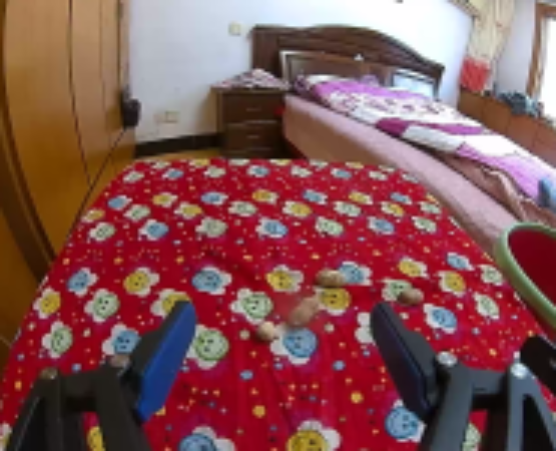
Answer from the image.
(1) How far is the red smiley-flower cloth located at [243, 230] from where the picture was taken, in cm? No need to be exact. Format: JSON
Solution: {"result_cm": 33}
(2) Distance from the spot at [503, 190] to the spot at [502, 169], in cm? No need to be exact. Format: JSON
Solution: {"result_cm": 9}
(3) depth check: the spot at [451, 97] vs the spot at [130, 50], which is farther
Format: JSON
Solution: {"result": "spot at [451, 97]"}
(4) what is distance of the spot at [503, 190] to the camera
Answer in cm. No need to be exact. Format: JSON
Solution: {"result_cm": 65}
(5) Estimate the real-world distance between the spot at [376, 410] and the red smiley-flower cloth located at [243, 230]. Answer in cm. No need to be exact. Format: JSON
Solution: {"result_cm": 24}
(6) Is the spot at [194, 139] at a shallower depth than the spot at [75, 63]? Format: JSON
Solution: {"result": false}
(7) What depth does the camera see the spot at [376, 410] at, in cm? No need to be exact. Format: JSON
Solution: {"result_cm": 16}
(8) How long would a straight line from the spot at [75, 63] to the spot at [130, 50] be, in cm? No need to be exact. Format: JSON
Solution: {"result_cm": 114}
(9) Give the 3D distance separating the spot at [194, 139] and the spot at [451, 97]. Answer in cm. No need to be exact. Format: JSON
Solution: {"result_cm": 295}
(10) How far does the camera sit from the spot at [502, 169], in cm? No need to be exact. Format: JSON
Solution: {"result_cm": 68}
